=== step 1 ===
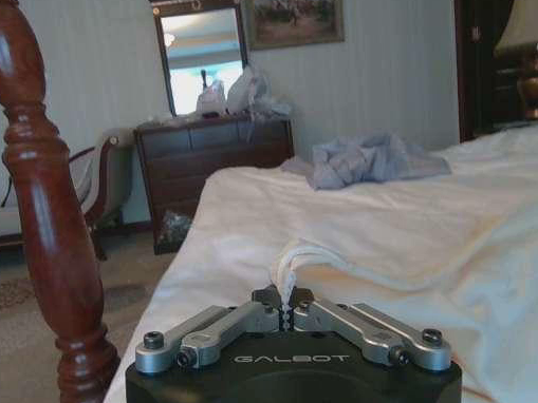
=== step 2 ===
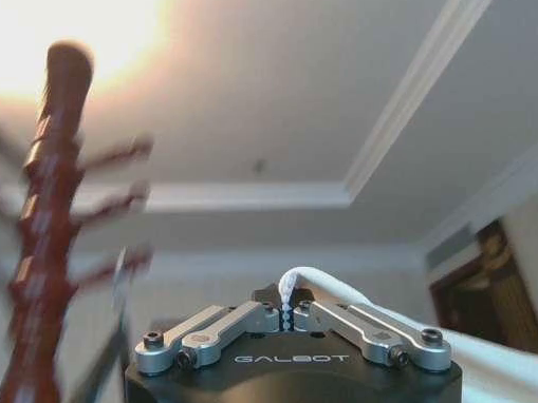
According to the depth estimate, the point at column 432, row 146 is 2.48 metres from the camera.
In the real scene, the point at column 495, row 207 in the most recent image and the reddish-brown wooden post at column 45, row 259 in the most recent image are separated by 3.10 metres, point to point.
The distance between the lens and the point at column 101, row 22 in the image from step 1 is 3.28 metres.
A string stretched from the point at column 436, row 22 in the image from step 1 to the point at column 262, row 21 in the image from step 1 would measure 1.47 metres.
